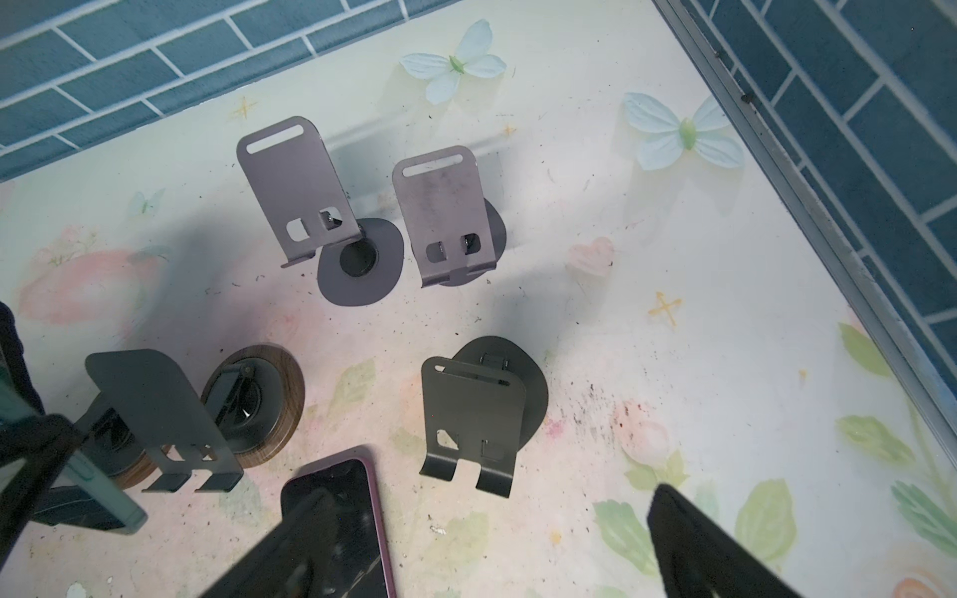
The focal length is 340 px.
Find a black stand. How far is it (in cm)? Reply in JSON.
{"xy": [482, 414], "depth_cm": 19.4}
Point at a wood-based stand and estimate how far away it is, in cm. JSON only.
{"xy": [155, 414], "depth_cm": 22.1}
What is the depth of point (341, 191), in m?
0.240
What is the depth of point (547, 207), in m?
0.302
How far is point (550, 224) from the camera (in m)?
0.296
